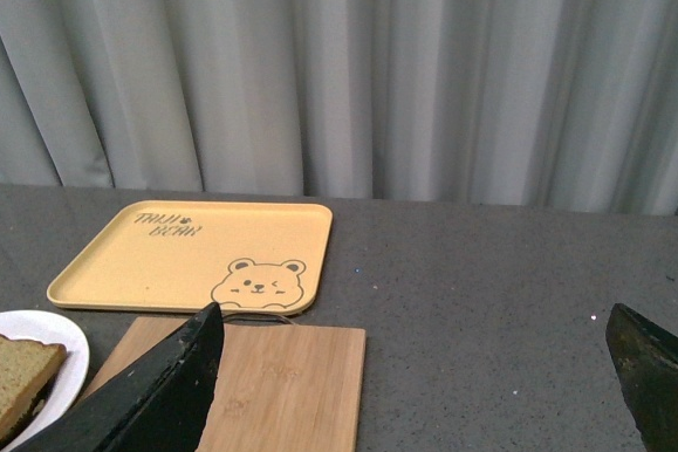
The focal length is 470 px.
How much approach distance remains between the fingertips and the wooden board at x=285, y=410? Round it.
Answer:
I'd say 17 centimeters.
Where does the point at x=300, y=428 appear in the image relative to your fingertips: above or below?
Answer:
The point at x=300, y=428 appears below the fingertips in the image.
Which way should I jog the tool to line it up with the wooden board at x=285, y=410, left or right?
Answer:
My answer: left.
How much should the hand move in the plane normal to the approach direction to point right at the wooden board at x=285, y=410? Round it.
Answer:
It's 8 centimeters left and 27 centimeters down.
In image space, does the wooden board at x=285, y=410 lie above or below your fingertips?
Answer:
In the photo, the wooden board at x=285, y=410 is below the fingertips.
